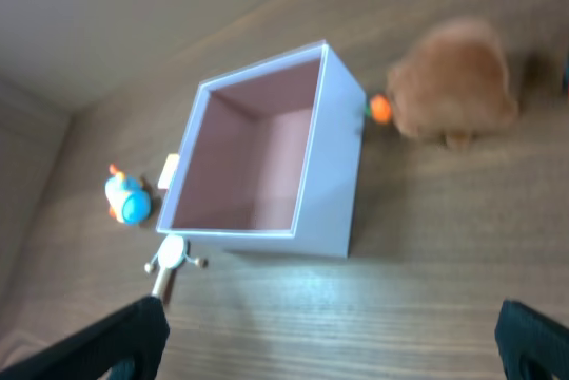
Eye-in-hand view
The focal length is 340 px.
I'm about to grab the brown plush toy. How wide is it?
Options: 4 in | 2 in
4 in
What is the distance between the camera and the brown plush toy?
Options: 11 in | 44 in | 22 in
11 in
